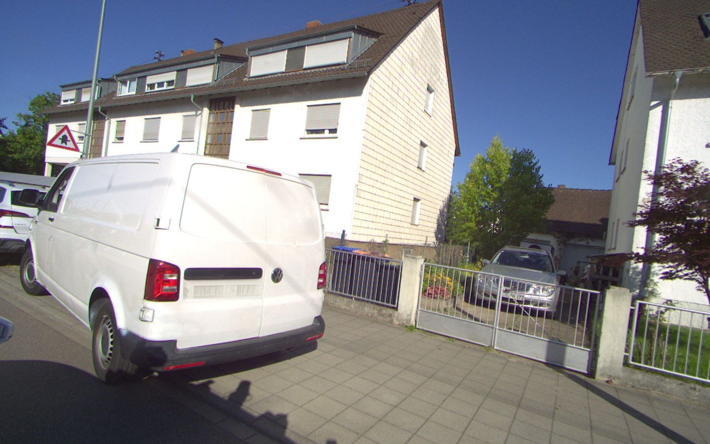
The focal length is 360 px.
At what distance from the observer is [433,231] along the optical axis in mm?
21109

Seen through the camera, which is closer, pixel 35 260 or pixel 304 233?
pixel 304 233

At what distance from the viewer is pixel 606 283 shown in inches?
419

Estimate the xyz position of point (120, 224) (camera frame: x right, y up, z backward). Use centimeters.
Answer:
(-201, 6, -311)

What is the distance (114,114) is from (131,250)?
2553cm

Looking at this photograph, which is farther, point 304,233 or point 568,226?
point 568,226

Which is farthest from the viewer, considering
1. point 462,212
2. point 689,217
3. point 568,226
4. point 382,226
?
point 568,226

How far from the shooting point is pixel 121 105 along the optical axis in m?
21.4

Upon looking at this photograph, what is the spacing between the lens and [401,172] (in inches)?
653

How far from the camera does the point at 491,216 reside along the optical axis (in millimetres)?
17212

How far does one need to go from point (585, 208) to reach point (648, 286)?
53.8 feet

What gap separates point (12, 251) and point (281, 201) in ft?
20.9

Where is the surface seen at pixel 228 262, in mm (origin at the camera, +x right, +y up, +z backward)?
(-1009, -229, -2882)

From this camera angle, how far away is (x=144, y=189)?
2966 millimetres

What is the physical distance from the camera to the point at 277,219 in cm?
330

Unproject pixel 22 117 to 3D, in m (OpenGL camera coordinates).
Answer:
(-34.42, 11.30, -37.58)

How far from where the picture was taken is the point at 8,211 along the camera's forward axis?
6.39 meters

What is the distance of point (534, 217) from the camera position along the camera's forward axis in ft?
57.8

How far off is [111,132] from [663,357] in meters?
28.0

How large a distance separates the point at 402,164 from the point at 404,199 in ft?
5.41

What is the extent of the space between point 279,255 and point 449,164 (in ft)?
66.9

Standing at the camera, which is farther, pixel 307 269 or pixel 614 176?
pixel 614 176

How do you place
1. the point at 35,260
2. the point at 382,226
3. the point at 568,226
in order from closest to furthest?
the point at 35,260 < the point at 382,226 < the point at 568,226
